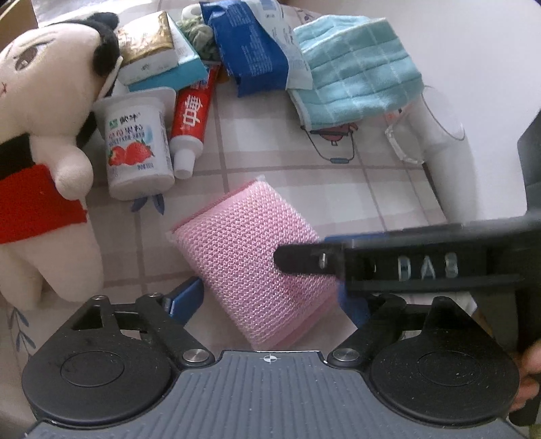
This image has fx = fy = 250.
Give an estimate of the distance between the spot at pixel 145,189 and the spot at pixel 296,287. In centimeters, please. Around 11.6 centimeters, point to point.
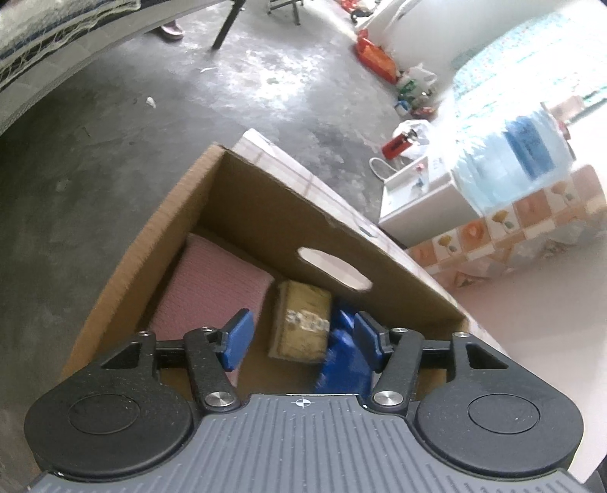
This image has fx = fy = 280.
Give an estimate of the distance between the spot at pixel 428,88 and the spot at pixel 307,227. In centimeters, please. Around 197.2 centimeters, point to point.
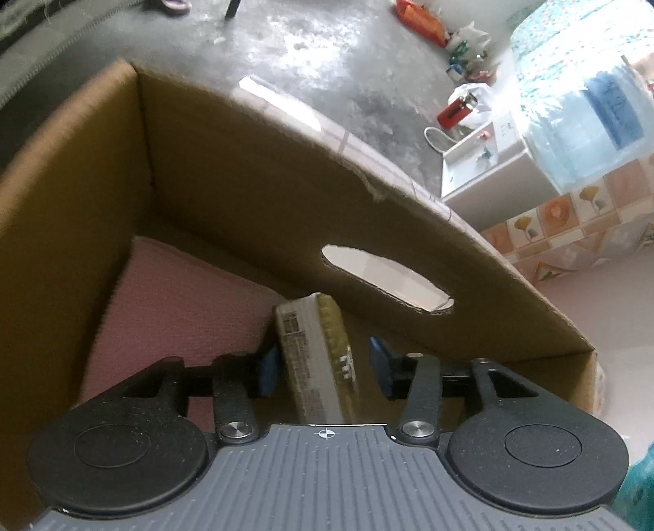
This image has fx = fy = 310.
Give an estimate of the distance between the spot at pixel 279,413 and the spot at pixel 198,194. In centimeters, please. Around 11.0 centimeters, point to point.
